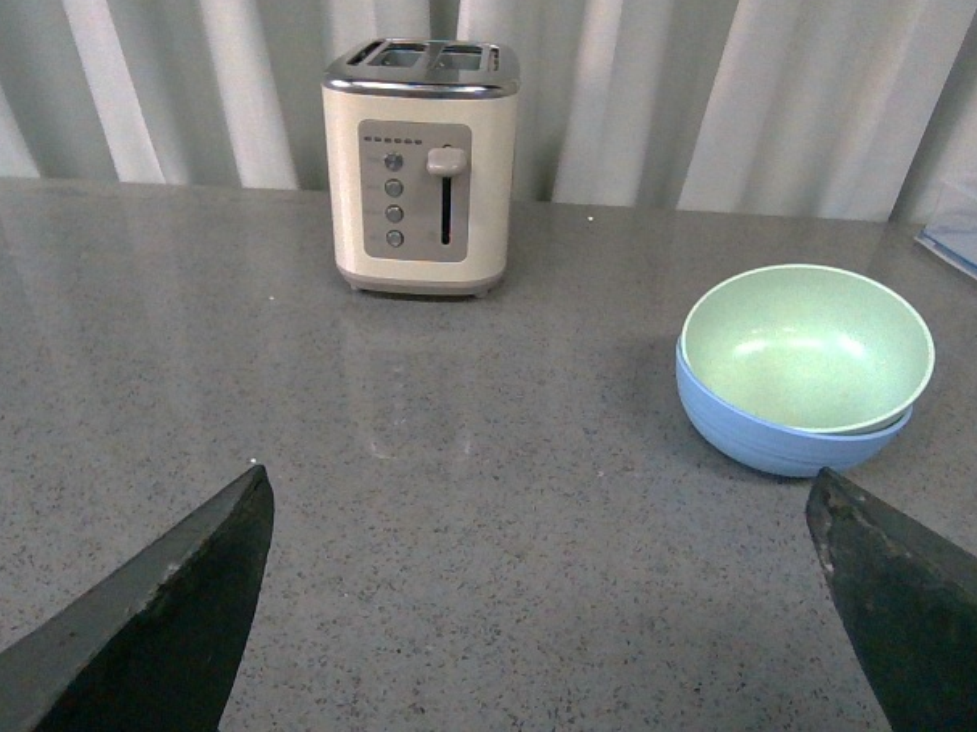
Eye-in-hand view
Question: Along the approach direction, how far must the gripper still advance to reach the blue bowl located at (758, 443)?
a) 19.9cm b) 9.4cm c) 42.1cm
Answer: a)

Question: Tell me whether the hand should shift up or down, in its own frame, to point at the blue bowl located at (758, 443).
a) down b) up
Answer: a)

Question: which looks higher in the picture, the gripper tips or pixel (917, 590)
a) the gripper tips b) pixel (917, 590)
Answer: a)

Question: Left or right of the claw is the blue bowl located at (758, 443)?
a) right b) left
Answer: a)

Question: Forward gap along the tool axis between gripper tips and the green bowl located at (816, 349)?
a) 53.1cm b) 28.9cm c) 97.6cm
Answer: b)

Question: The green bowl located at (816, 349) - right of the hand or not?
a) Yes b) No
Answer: a)

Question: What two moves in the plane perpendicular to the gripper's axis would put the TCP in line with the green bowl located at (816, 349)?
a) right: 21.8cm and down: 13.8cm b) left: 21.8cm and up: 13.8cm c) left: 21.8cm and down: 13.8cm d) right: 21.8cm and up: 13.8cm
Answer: a)

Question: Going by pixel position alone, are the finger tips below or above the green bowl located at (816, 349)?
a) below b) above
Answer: a)

